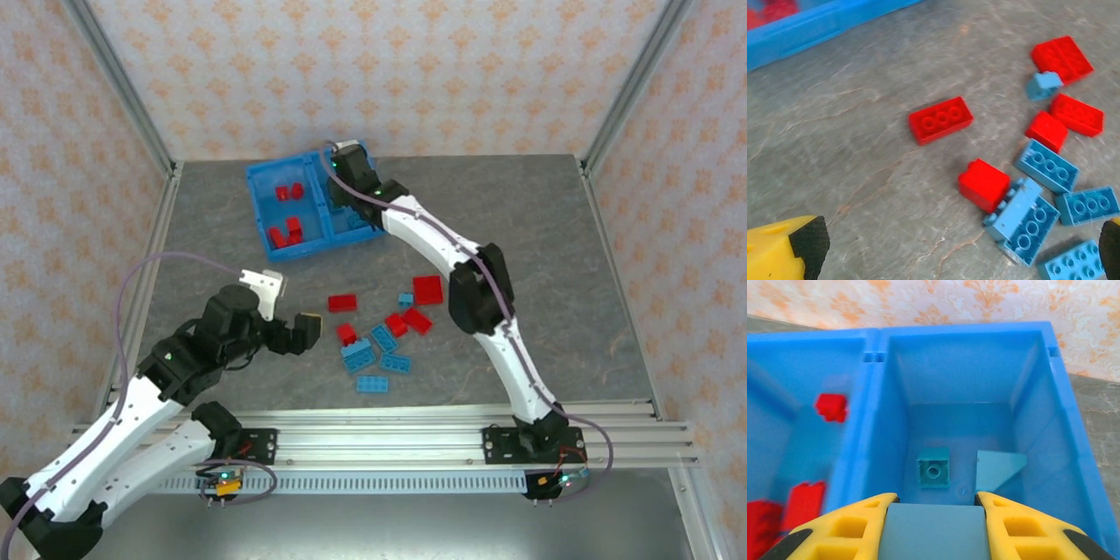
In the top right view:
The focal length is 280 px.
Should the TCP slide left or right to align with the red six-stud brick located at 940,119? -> I'd say left.
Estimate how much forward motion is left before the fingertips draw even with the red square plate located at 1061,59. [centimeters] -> Around 31.3 cm to go.
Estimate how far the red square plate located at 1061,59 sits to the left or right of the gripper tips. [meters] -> Roughly 0.131 m right.
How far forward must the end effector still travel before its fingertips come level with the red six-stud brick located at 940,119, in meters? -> 0.209 m.
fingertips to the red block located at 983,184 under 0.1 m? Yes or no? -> No.
